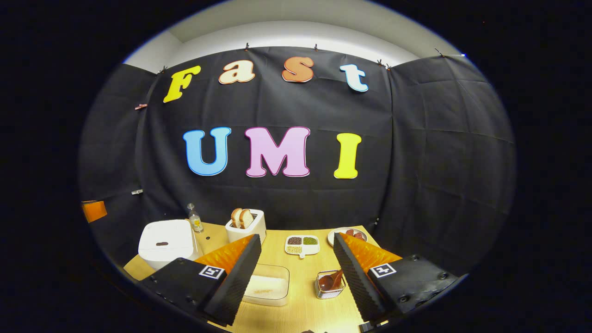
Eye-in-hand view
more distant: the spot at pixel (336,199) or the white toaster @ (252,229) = The spot at pixel (336,199).
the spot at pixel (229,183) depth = 31.0 inches.
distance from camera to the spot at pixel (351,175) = 34.6 inches.
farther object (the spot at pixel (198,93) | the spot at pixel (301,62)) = The spot at pixel (301,62).
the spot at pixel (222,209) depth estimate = 31.5 inches.
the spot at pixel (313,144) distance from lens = 32.3 inches.
